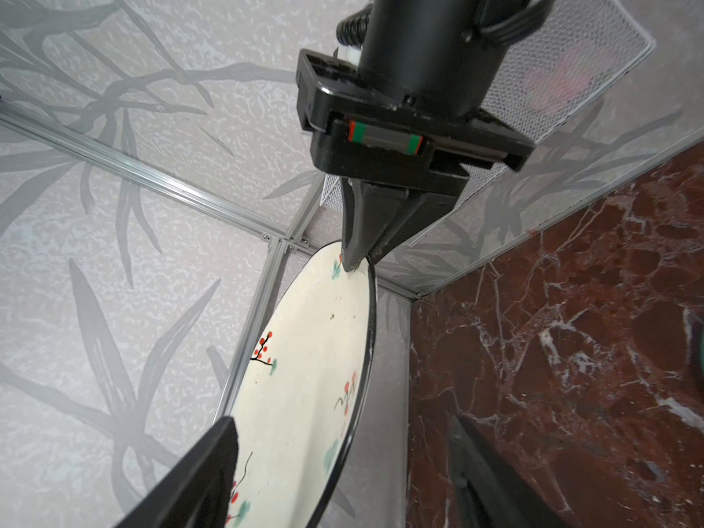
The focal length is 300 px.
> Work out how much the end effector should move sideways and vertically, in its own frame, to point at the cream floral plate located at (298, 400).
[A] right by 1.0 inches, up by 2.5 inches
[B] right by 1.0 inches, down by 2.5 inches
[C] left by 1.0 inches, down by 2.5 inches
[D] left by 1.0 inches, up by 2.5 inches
[C] left by 1.0 inches, down by 2.5 inches
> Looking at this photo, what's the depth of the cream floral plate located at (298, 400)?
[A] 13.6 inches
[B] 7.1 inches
[B] 7.1 inches
